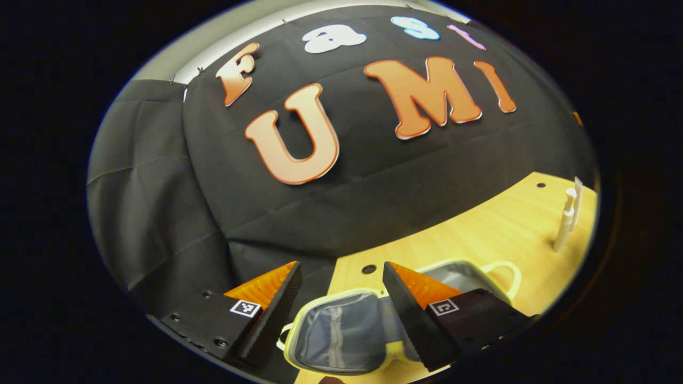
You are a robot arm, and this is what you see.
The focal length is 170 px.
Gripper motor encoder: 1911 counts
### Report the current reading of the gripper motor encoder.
The gripper motor encoder reads 1911 counts.

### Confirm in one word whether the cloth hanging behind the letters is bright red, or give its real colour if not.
Black

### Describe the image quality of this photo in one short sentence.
The photo is clear enough to make out the main objects, but it has strong fisheye distortion and black corners.

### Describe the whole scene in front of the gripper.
Large letters spelling "Fast UMI" are attached to a dark cloth hanging behind a light wooden table. On the table lies a case or pouch with yellow-green edging and see-through panels, partly hidden by the gripper's fingers. A small whitish upright object stands near the table's right side.

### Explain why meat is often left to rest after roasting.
Resting lets the juices settle through the meat so less runs out when it is carved.

### How far off is the wooden table @ [480, 229] from whoever took this picture? Tell me briefly.
The depth is 0.476 m.

### Give the depth of point [287, 174] relative to the camera. Tell me briefly.
About 0.539 m.

### Could you estimate how far point [289, 111] is from the camera? Tell me briefly.
Roughly 0.482 m from the viewpoint.

